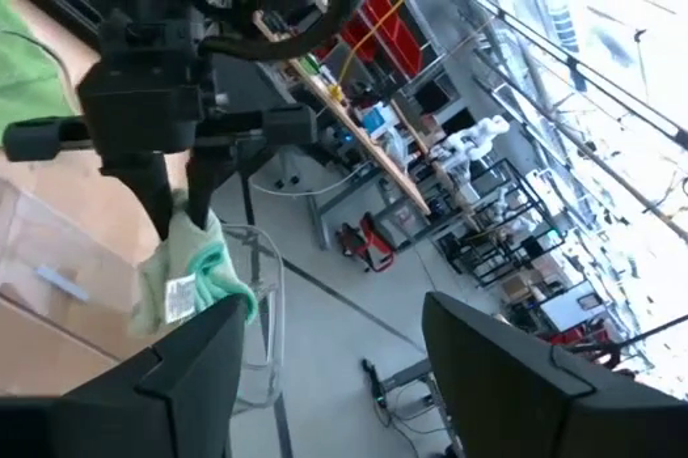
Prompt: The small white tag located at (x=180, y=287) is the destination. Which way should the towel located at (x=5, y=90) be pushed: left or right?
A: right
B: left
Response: A

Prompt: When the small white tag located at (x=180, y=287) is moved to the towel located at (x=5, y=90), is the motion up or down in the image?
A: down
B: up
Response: B

